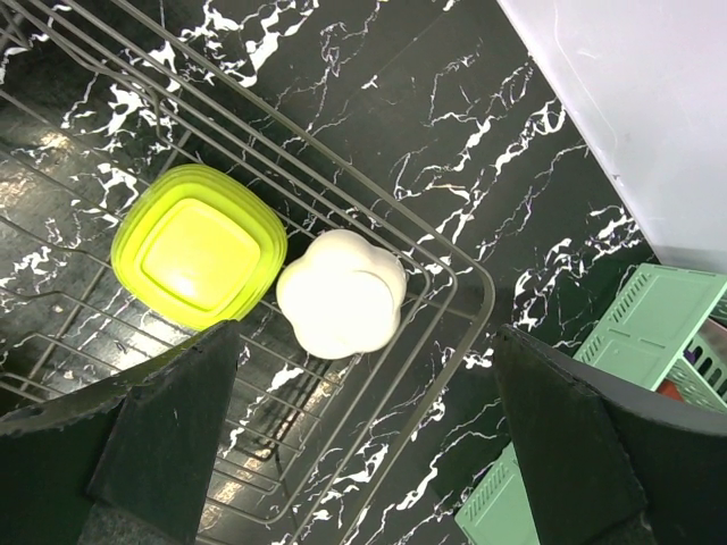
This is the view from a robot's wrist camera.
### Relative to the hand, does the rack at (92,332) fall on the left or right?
Left.

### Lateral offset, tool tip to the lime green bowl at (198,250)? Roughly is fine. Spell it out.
Left by ten centimetres.

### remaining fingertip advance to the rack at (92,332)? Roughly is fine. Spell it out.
Nine centimetres.

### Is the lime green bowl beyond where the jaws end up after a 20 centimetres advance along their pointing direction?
No.

